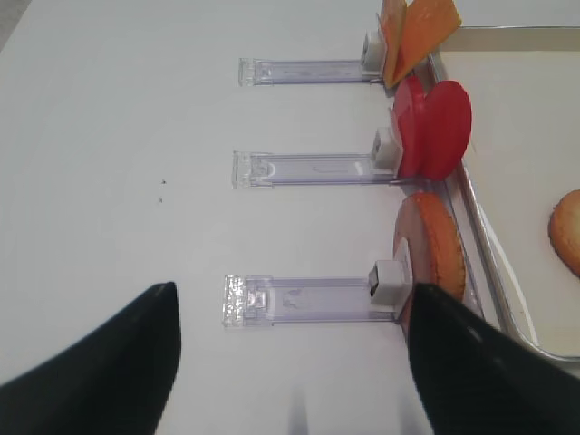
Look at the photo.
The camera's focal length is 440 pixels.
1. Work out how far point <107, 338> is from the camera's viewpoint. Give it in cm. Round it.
I'd estimate 9 cm.
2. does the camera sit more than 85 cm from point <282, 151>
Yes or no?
no
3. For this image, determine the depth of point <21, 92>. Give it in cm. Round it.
Roughly 48 cm.
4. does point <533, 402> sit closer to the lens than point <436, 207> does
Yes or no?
yes
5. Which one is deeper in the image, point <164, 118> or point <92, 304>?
I'd go with point <164, 118>.
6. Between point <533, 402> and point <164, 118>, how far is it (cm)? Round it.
Looks like 43 cm.
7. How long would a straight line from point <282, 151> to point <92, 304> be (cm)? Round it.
That's roughly 21 cm.
